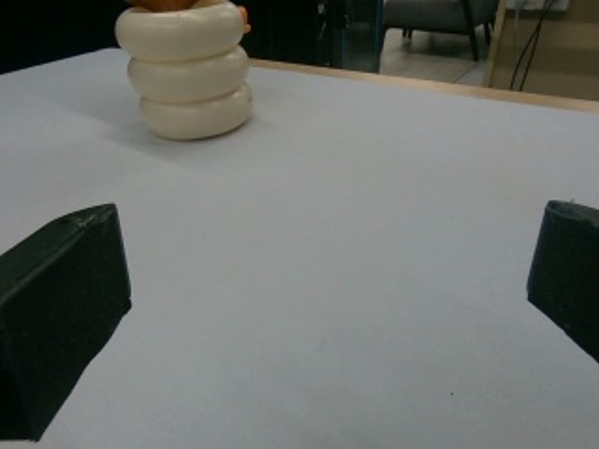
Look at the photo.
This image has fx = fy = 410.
[request] Is the surface at [571, 107] nearer the camera than the surface at [180, 410], or is it the reverse?
[reply] The closer one is the surface at [180, 410].
[request] Depth estimate for the surface at [199, 176], please.
[reply] It's roughly 302 mm from the lens.
[request] Does the surface at [124, 292] or the surface at [412, 124] sit farther from the camera?
[reply] The surface at [412, 124].
[request] The surface at [461, 118] or the surface at [472, 272]: which one is farther away from the camera?
[reply] The surface at [461, 118], by depth.
